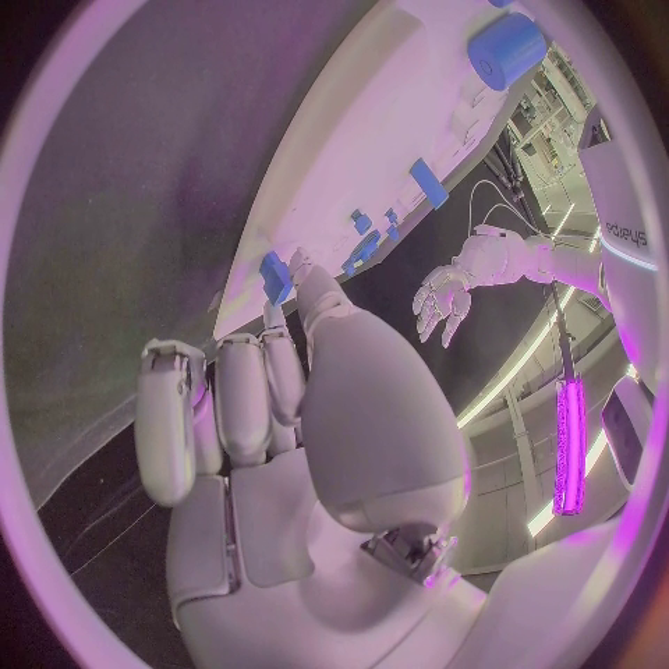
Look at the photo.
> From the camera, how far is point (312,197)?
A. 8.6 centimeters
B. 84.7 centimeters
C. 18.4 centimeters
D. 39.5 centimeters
A
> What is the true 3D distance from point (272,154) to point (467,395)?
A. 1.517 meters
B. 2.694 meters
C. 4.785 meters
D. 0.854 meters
A
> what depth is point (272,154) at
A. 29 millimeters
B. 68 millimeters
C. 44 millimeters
B
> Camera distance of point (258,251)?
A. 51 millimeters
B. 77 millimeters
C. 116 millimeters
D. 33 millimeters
C
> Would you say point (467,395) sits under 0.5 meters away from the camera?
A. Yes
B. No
B
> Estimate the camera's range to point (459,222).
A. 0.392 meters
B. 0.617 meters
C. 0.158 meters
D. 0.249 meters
B
